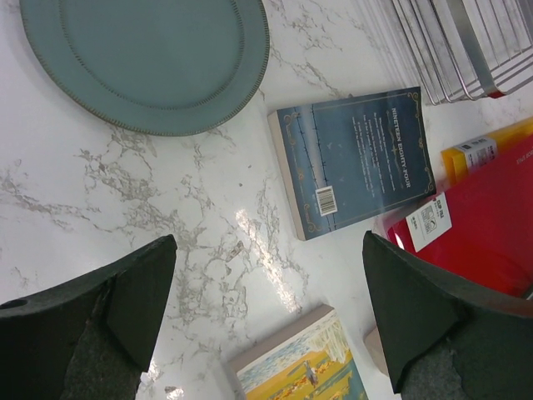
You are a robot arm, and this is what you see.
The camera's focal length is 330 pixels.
Estimate the dark blue book at 354,158's real width, not how big it looks in the image. (in centimetres)
14.4
How far into the scene is the plain grey-green round plate at 158,67, counting from the camera (centimetres)?
32.5
Which has the larger depth value, the yellow-covered book at 467,157 or the dark blue book at 354,158?
yellow-covered book
